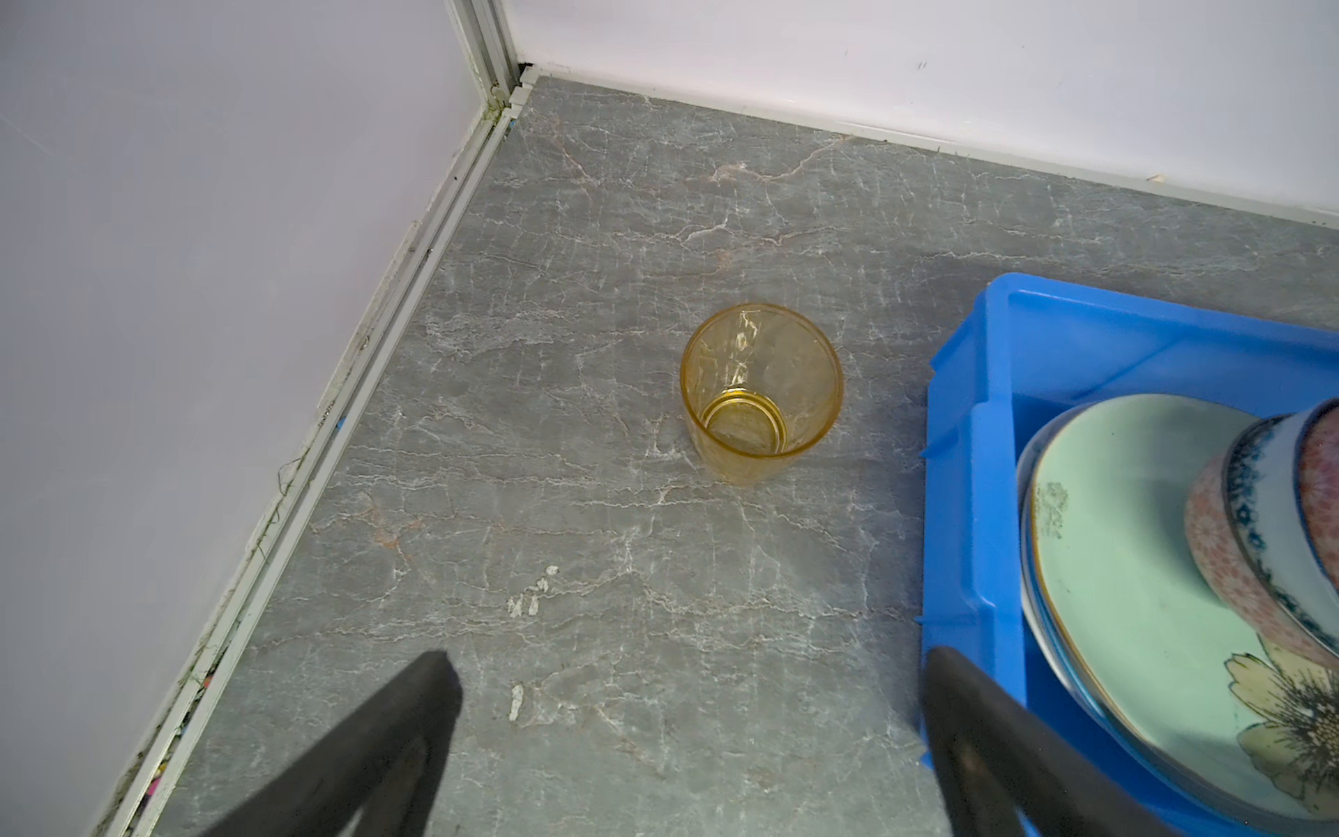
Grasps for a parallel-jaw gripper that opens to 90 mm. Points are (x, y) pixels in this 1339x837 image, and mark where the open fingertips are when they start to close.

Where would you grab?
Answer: [[769, 440], [792, 502]]

